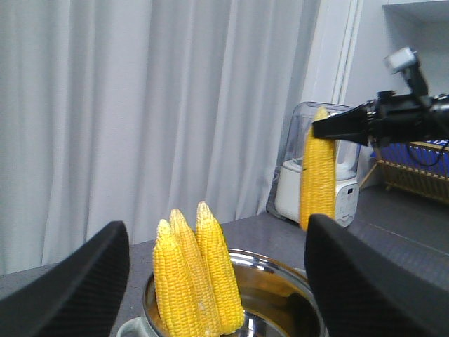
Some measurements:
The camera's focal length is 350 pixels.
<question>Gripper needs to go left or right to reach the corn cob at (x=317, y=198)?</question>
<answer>Pretty sure it's right.</answer>
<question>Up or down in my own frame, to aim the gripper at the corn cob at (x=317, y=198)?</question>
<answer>It's down.</answer>
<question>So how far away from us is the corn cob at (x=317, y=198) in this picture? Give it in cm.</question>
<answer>It's about 45.7 cm away.</answer>
